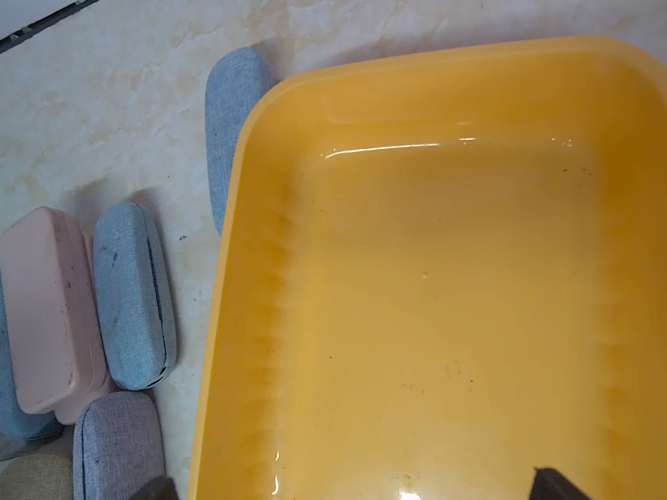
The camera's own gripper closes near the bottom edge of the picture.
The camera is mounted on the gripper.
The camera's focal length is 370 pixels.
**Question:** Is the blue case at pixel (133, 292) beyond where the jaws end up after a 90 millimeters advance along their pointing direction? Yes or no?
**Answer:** Yes

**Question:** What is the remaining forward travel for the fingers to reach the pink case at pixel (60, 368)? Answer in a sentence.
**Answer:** The pink case at pixel (60, 368) lies ahead of the gripper tips, along the gripper axis, by 17.6 centimeters.

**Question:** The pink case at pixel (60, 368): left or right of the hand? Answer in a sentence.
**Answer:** The lateral correction needed for the pink case at pixel (60, 368) is to the left.

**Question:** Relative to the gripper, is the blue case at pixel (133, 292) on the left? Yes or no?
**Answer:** Yes

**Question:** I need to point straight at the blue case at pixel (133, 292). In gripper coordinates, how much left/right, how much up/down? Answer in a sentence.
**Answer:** To center the blue case at pixel (133, 292) on the tool axis, the gripper moves 19.3 centimeters left and 5.4 centimeters down.

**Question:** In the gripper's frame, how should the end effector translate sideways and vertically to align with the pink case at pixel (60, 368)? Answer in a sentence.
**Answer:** The alignment correction needed for the pink case at pixel (60, 368) in gripper coordinates is 24.4 centimeters left and 9.9 centimeters down.

